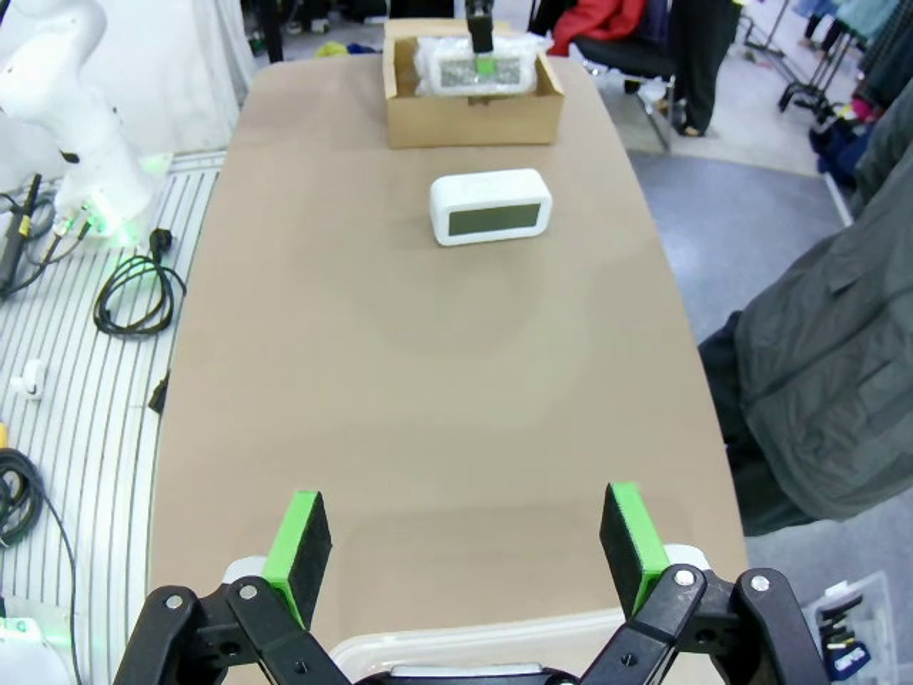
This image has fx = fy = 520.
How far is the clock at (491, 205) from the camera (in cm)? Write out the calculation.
Physical span ~ 14.0 cm
Edges: (430, 212), (551, 200)
Span in pixels = sqrt((551 - 430)**2 + (212 - 200)**2) = 122 px
Distance = focal length * physical span / span in pixels = 520 * 14.0 / 122 = 59.7 cm
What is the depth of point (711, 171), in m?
2.104
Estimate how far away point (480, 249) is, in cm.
61.4
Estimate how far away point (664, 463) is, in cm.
49.7
